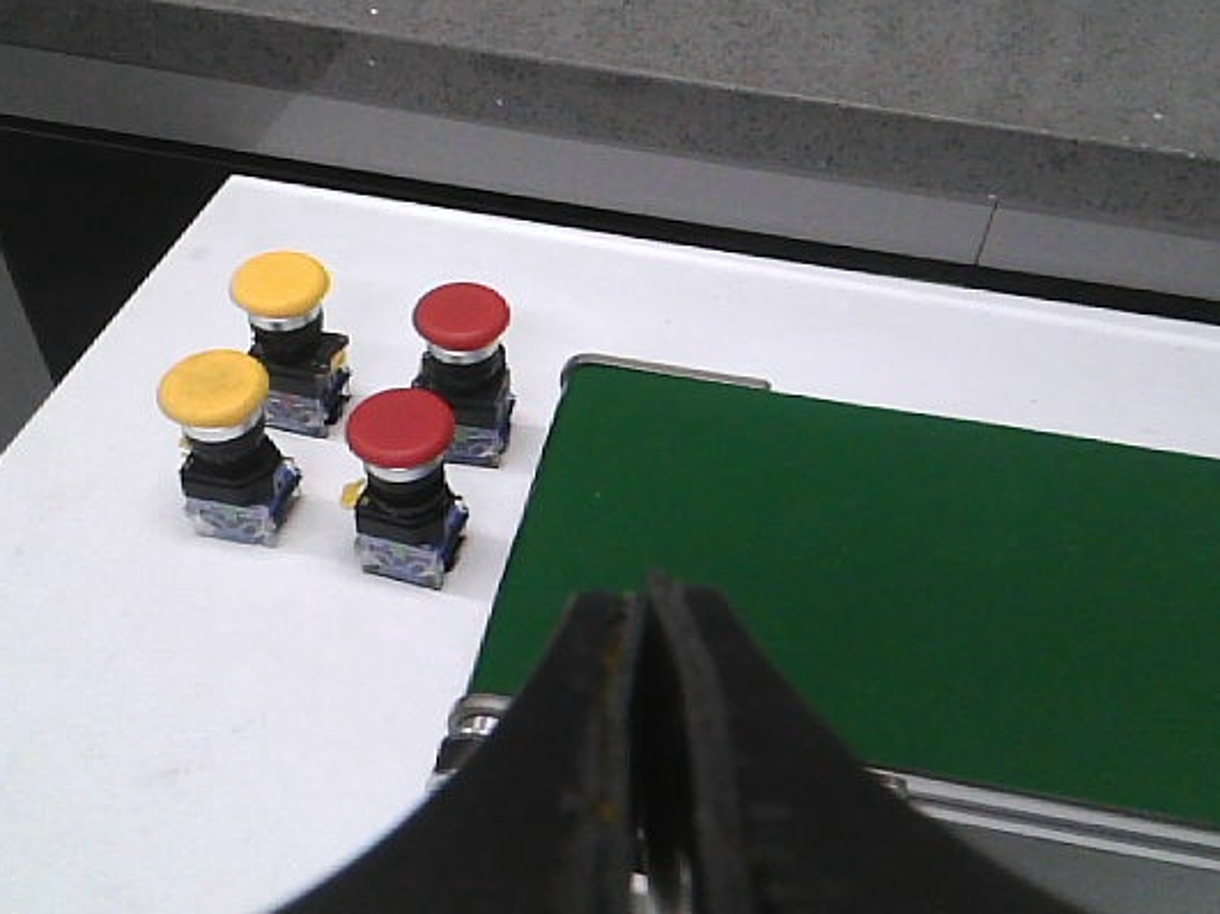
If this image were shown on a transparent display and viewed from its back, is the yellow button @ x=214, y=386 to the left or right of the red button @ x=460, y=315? right
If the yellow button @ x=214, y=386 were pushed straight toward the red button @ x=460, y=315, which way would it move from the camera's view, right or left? right
